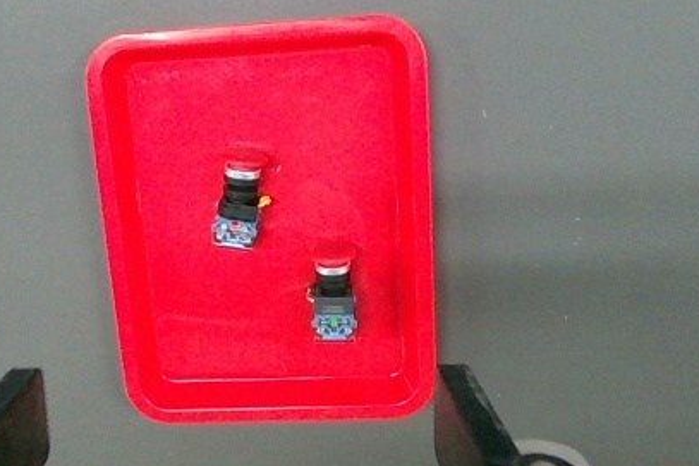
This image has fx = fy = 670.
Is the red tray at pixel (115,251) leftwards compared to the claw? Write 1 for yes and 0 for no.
1
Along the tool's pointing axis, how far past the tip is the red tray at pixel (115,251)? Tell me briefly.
0.386 meters in the pointing direction.
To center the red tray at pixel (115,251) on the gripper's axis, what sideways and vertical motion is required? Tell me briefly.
Shift 0.131 meters left and 0.049 meters down.
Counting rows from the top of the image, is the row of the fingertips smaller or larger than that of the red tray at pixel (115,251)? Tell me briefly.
The row number is larger for the fingertips.
